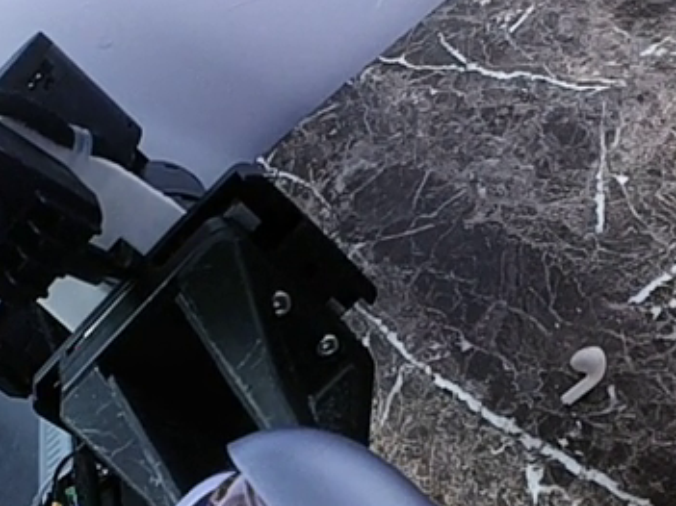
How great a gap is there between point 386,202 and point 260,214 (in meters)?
0.310

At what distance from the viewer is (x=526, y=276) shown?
0.373m

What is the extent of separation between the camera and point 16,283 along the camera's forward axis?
147 mm

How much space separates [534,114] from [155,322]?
0.366 meters

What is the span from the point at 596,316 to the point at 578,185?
0.100 m

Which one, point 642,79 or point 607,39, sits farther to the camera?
point 607,39

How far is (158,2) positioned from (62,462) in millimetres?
439

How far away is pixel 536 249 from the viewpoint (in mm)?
382

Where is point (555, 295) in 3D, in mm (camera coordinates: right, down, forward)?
(121, 22, 352)

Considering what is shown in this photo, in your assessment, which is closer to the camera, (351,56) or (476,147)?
(476,147)

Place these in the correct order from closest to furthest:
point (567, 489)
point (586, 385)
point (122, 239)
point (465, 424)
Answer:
point (122, 239), point (567, 489), point (586, 385), point (465, 424)

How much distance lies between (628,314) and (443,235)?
0.148 m

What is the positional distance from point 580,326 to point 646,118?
0.515 ft

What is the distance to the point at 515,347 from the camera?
345mm

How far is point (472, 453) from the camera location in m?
0.318

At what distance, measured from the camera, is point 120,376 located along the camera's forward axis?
0.168 m

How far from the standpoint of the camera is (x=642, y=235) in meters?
0.342

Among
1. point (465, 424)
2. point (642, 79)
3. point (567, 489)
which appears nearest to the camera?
point (567, 489)

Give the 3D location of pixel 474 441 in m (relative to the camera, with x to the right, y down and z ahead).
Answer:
(0.071, 0.094, 0.323)

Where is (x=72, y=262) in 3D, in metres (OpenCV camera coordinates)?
(-0.066, 0.002, 0.154)

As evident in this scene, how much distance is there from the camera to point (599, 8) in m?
0.495

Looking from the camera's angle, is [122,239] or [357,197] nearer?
[122,239]

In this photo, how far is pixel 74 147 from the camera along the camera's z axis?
0.169 m
